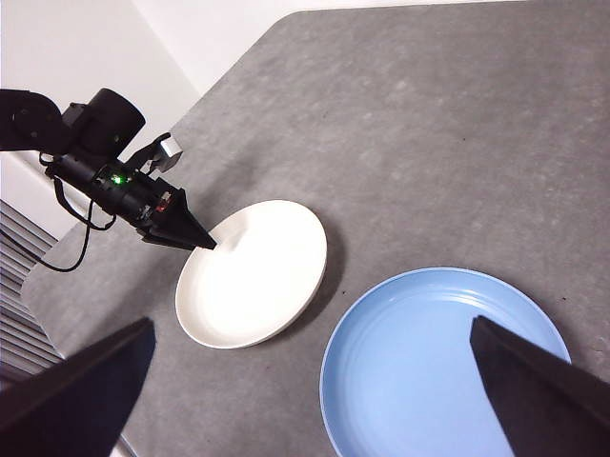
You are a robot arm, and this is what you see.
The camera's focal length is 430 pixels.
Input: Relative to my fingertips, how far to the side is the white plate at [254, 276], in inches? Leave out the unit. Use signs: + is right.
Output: -2.8
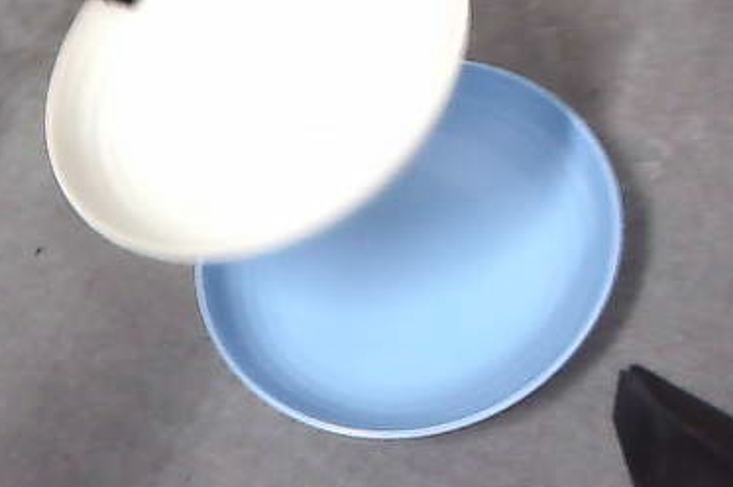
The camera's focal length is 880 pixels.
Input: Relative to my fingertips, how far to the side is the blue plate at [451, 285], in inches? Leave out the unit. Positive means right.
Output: +3.0
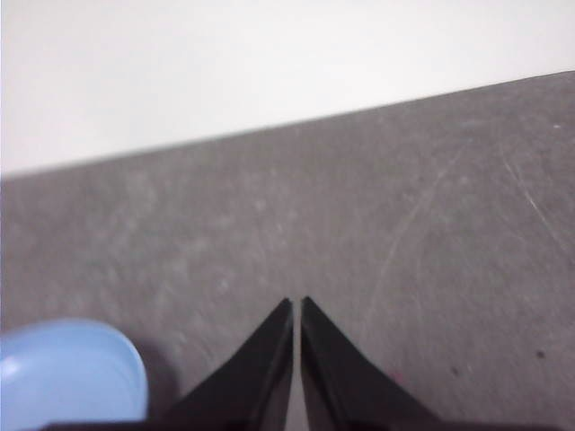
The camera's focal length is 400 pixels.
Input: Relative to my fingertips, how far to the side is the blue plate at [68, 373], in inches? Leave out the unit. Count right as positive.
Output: -6.5
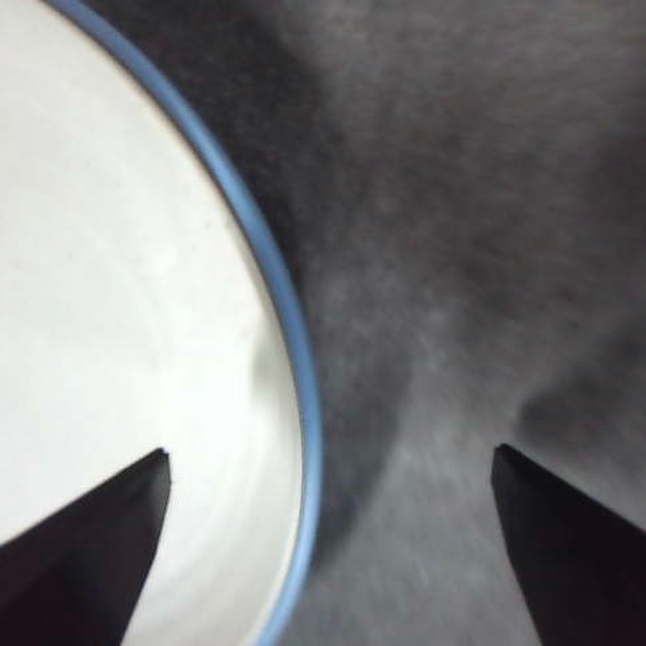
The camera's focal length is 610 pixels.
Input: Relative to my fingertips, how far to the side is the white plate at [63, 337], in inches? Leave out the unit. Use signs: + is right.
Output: -2.7
